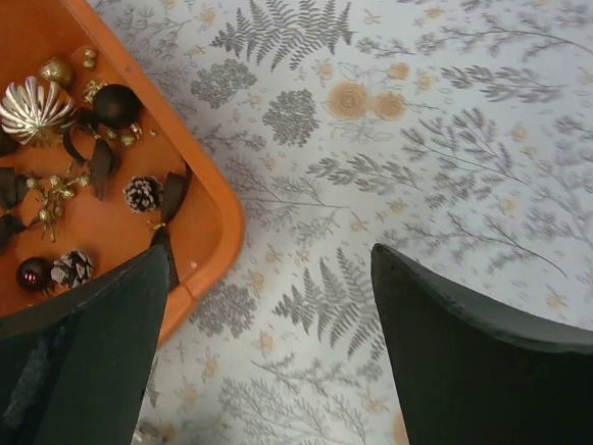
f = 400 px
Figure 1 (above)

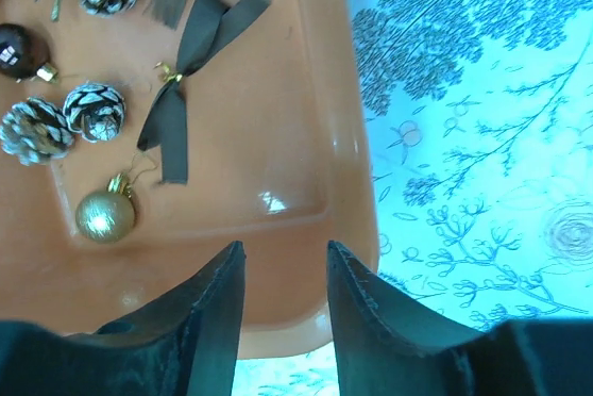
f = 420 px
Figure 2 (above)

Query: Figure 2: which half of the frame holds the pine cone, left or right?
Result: left
